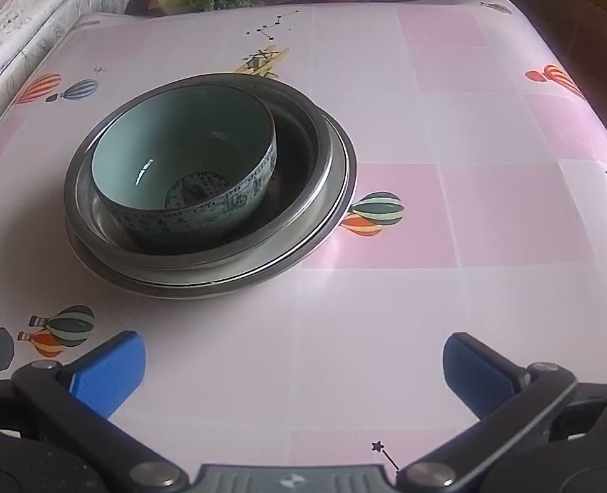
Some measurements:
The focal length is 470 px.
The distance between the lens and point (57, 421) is 2.6in.
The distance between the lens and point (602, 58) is 32.4in.
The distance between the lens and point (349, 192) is 11.1in.
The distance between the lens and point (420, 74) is 17.2in.
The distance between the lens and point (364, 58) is 18.3in.
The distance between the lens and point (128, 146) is 11.7in.
